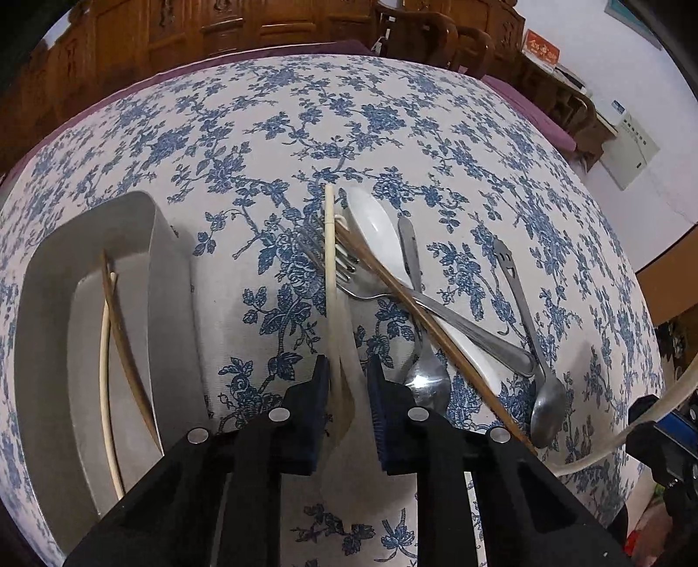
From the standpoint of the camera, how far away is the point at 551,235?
0.212 meters

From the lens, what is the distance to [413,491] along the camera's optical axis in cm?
11.3

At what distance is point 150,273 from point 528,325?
0.227m

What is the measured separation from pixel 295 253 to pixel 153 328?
0.097m

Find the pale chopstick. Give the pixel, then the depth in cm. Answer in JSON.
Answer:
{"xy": [332, 279], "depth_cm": 14.3}

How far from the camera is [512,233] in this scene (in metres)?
0.200

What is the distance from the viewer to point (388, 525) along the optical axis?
4.09 inches

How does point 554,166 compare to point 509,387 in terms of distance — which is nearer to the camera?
point 509,387

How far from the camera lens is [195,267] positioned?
0.148m

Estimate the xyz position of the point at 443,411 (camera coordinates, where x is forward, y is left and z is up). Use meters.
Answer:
(0.133, -0.052, -0.063)

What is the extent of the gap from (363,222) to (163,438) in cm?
15.0

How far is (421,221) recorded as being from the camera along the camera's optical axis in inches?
7.33

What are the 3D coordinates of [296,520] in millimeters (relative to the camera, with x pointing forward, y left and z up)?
(100, 27, -115)

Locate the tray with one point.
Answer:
(39, 305)

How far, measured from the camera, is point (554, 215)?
0.230m

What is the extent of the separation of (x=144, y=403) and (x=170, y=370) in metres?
0.050

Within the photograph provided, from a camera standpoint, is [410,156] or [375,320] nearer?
[375,320]

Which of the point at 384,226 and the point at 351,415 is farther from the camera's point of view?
the point at 384,226

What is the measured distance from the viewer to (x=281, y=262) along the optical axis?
0.517 feet
